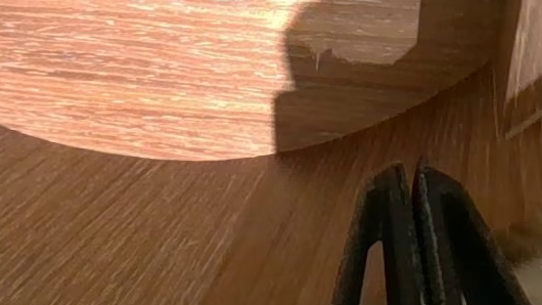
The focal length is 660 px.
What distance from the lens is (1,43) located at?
0.24m

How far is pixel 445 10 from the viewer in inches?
7.72

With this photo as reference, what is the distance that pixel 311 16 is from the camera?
0.689ft

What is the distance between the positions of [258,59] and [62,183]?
7.8cm

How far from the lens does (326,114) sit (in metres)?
0.22

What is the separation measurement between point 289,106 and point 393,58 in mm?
39

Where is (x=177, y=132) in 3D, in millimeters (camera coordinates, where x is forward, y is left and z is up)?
(238, 33, 7)

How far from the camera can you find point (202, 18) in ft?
0.73

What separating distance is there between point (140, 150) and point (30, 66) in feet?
0.16

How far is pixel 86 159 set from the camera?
0.800 feet

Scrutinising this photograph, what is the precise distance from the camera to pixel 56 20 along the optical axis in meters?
0.24

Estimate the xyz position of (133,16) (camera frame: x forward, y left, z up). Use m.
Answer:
(0.230, 0.046, 0.045)

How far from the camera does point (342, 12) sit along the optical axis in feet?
0.68

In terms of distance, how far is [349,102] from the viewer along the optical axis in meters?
0.22

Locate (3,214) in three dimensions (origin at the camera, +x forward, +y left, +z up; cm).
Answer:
(21.3, 8.3, -2.0)
